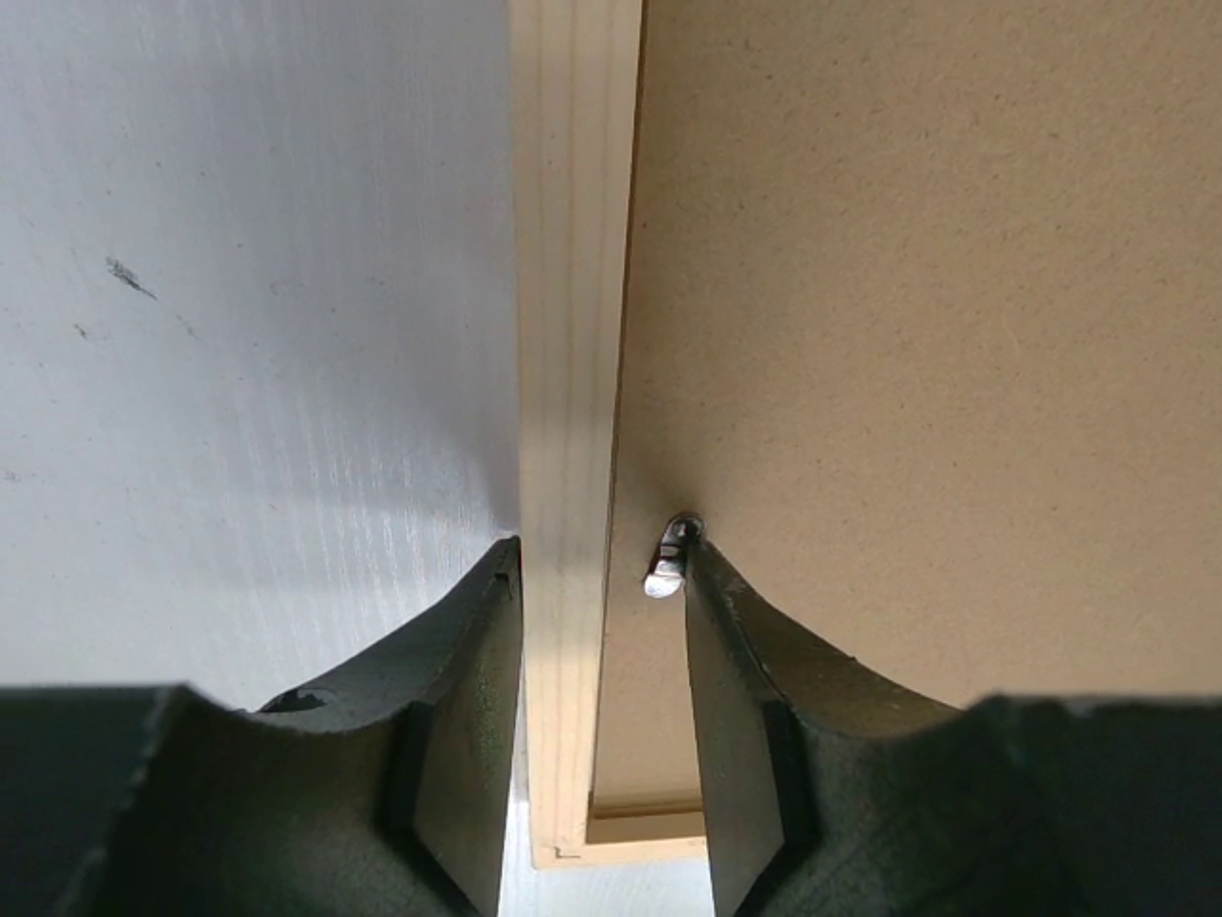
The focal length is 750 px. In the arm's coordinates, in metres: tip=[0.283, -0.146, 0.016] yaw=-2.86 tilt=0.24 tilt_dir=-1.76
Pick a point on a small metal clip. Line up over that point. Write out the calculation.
Small metal clip: pixel (669, 564)
Spot straight below the gripper: (607, 556)
Error right in the image ~ 0.012 m
Error up in the image ~ -0.002 m
Image right, in the arm's axes = (cos(yaw), sin(yaw)) = (cos(-2.86), sin(-2.86)) = (-0.961, -0.278)
Image up, in the arm's axes = (-sin(yaw), cos(yaw)) = (0.278, -0.961)
Move = error right * image right + error up * image up = 0.012 * (-0.961, -0.278) + (-0.002) * (0.278, -0.961) = (-0.012, -0.001) m
Target = tip + move = (0.283, -0.146) + (-0.012, -0.001) = (0.271, -0.147) m
Distance to move = sqrt((-0.012)**2 + (-0.001)**2) = 0.012 m
Lined up to begin with (within 0.02 m)? 0.012 < 0.02, so yes
